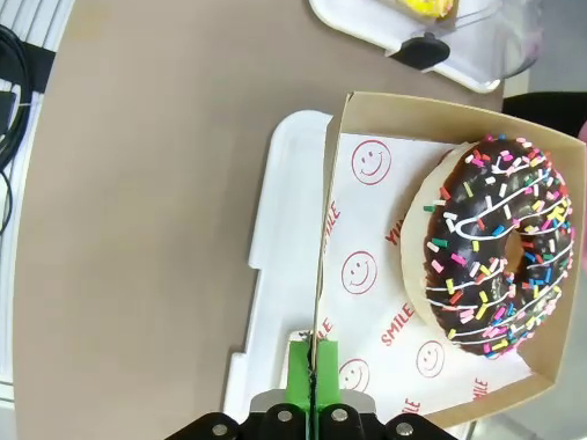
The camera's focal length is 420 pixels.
Does the point at <8, 81> or the point at <567, 381> sit farther from the camera?

The point at <567, 381>.

What depth would a depth sensor at the camera report for the point at <118, 295> (cm)?

The depth is 41.7 cm.

At what distance from the camera does the point at <38, 308> appear (cm)?

Maybe 38.7 cm.

